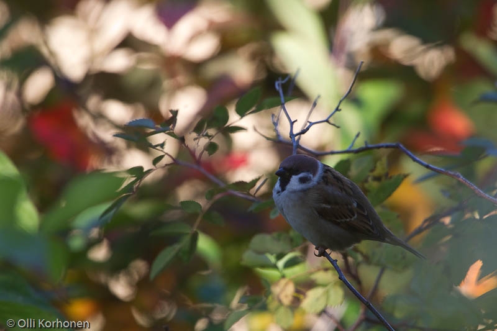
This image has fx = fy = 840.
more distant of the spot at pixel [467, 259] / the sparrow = the sparrow
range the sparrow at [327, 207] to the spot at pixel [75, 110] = 12 in
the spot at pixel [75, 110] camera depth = 33 in
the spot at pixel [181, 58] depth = 34 in
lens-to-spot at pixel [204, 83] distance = 34 in
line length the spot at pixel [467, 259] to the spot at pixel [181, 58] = 18 in
